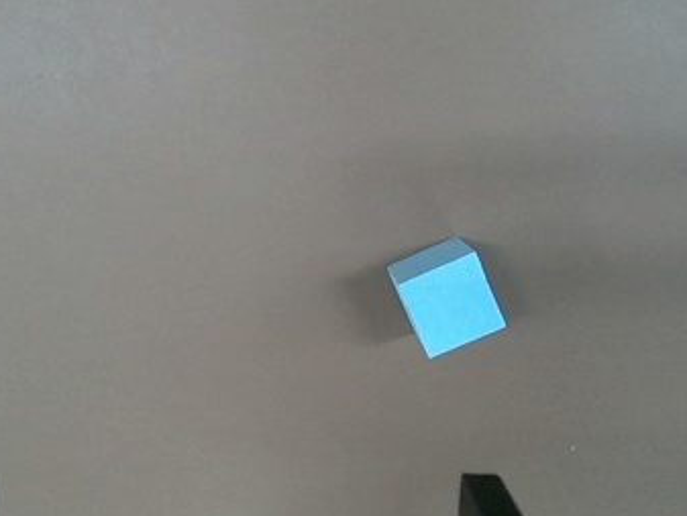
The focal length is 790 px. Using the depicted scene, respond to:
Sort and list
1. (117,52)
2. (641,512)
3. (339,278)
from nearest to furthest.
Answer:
1. (117,52)
2. (339,278)
3. (641,512)

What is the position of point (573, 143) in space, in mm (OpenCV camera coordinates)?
(174, -88, 615)

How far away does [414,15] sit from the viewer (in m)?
0.587

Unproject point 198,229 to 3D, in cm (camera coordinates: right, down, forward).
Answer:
(-11.3, -2.3, 60.9)

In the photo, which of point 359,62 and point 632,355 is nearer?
point 359,62

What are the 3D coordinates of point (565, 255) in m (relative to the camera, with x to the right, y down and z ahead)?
(0.171, -0.003, 0.632)

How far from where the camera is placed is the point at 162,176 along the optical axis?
59.9 centimetres

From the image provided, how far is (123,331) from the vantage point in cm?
62.2

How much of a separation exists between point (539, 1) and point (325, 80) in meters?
0.169

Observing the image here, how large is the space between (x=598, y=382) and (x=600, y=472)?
0.077m

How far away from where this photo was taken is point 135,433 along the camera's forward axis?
64.1 cm

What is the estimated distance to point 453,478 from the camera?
666 millimetres

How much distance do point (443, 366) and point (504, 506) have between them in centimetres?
50.9

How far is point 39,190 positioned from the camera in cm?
59.4

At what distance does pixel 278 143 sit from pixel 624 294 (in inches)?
11.68

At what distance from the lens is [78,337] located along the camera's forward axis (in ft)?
2.037

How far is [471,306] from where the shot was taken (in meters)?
0.572

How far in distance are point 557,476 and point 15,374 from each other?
450 millimetres

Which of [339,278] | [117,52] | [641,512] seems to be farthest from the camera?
[641,512]

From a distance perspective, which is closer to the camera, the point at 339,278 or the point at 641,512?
the point at 339,278

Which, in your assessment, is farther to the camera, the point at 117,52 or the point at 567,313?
the point at 567,313

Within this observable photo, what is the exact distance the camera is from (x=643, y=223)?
0.631 m

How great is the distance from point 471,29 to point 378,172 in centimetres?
12.7
